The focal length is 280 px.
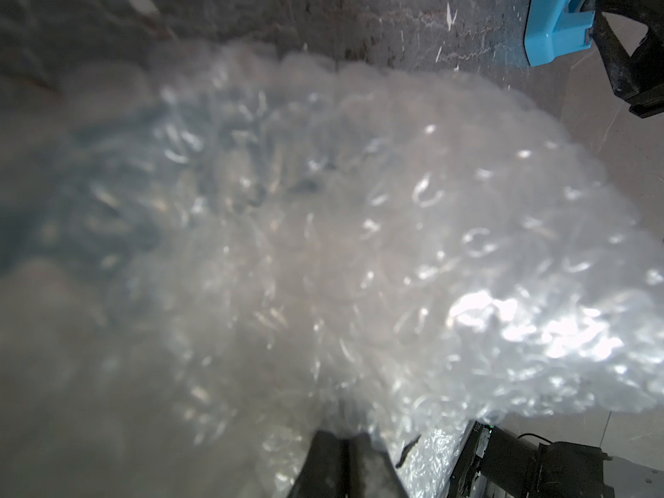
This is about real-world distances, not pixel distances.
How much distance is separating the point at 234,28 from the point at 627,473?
48.3 centimetres

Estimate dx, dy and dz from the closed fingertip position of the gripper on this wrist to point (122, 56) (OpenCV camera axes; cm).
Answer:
(-4.4, -8.1, -4.4)

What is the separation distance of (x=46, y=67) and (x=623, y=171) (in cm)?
77.7

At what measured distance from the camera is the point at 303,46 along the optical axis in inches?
2.78

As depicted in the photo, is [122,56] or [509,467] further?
[509,467]

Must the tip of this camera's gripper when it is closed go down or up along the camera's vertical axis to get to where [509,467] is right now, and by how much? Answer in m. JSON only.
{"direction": "down", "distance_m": 0.218}

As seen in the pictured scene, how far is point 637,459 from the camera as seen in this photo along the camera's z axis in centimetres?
56.6

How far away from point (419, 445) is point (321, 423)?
0.172 m

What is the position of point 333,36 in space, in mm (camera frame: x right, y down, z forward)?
(0, -55, 76)

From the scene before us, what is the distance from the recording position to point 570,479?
305 millimetres

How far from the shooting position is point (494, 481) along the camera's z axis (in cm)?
36.8

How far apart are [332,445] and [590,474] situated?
412mm

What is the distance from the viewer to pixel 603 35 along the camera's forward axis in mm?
201

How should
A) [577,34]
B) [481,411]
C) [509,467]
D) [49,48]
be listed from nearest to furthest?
[49,48]
[481,411]
[577,34]
[509,467]

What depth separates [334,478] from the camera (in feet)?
0.197

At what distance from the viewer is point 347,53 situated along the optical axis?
0.080m

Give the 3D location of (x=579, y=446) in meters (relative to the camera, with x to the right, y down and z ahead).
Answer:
(0.308, 0.229, 0.333)

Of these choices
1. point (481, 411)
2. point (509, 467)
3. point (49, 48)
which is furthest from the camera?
point (509, 467)

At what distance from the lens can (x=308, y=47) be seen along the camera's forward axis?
71mm

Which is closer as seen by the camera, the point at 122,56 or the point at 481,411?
the point at 122,56

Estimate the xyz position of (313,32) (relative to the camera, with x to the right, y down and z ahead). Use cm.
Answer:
(-0.5, -5.3, 7.2)

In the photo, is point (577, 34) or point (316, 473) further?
point (577, 34)

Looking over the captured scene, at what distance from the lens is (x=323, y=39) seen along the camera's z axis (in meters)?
0.074

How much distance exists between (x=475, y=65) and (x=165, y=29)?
0.522ft

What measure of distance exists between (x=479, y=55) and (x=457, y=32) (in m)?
0.036

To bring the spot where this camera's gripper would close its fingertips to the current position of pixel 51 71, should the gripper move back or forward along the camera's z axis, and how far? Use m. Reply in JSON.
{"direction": "back", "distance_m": 0.050}

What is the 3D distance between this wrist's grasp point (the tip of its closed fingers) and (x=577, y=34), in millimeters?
304
